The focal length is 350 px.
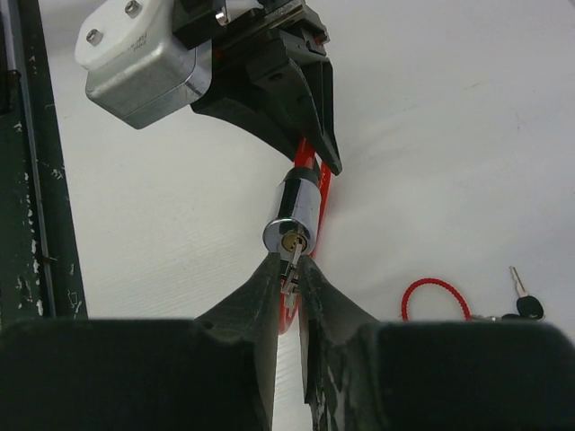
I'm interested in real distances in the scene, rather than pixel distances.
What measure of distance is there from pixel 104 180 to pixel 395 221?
1.093 feet

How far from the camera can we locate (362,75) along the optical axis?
44.4 cm

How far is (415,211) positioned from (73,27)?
1.736 feet

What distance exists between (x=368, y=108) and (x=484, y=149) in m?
0.142

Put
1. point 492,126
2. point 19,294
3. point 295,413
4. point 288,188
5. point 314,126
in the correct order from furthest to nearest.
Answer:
point 492,126 → point 19,294 → point 295,413 → point 314,126 → point 288,188

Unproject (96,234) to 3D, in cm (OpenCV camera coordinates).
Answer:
(-21.3, 1.7, 38.2)

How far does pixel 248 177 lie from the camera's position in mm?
400

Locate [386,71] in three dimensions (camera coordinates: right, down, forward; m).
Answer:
(0.122, -0.189, 0.446)

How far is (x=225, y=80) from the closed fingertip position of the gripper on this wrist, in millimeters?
101

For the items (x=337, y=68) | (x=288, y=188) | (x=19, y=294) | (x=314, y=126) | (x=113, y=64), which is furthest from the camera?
(x=337, y=68)

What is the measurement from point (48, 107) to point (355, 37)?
0.414m

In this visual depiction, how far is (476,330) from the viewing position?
0.112 feet

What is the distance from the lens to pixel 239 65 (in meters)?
0.171

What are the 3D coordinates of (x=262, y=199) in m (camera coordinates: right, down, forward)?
(-0.031, -0.022, 0.389)

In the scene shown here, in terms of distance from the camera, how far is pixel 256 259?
36.6 cm

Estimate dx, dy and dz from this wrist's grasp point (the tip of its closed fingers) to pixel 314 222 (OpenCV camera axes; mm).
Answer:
(12, -17, 16)

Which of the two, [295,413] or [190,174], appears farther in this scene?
[190,174]

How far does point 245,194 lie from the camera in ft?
1.286

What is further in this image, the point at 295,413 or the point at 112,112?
the point at 295,413

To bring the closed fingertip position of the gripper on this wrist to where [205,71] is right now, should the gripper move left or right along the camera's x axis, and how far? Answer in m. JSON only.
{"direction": "left", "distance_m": 0.030}

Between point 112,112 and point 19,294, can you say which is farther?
point 19,294

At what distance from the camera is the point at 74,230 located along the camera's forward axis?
38.9 centimetres

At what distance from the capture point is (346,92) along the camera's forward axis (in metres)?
0.436

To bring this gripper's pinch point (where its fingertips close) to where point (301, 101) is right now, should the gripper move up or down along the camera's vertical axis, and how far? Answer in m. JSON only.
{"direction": "up", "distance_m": 0.086}

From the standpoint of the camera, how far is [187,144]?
418 mm

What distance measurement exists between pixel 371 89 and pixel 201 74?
356 mm

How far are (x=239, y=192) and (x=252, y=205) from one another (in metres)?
0.021
